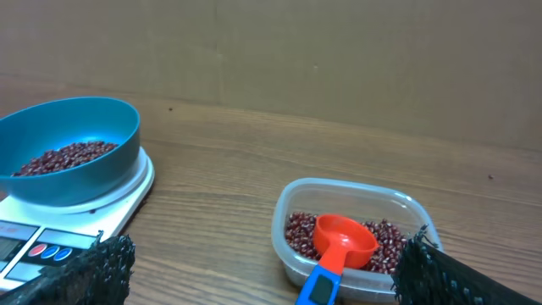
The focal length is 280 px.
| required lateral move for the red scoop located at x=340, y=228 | right |
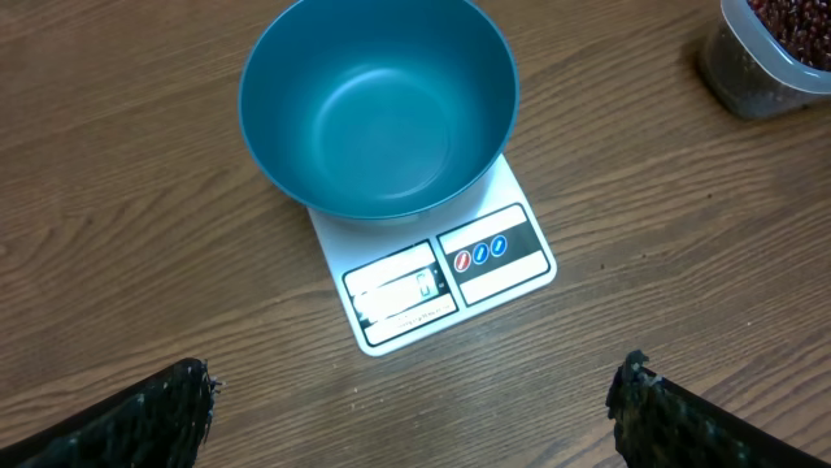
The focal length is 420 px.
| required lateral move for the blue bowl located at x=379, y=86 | left |
